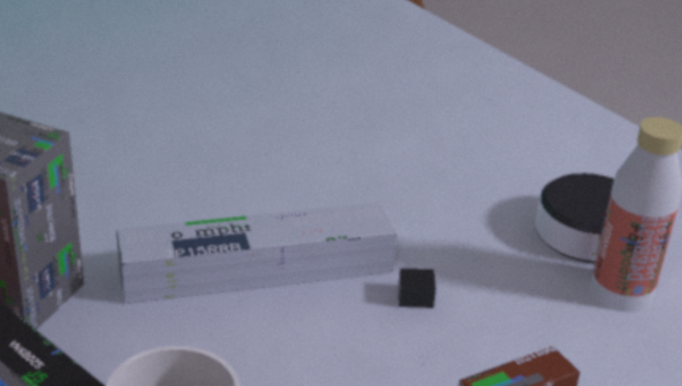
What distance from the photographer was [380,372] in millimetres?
797

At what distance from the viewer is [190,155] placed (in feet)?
3.34

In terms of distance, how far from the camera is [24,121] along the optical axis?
79.7 centimetres

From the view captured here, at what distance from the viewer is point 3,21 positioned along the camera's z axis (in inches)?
47.78

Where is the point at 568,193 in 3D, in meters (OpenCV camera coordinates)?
(0.182, 0.001, 0.934)

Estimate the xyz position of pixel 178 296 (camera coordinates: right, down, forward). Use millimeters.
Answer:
(-119, 76, 852)

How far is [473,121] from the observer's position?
109.4 cm

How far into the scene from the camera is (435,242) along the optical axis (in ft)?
3.04

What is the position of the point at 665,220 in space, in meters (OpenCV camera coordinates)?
(0.229, 0.020, 0.824)

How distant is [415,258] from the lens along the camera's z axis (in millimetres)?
909

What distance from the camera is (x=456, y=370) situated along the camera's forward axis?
0.80m

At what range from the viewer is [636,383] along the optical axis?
801mm
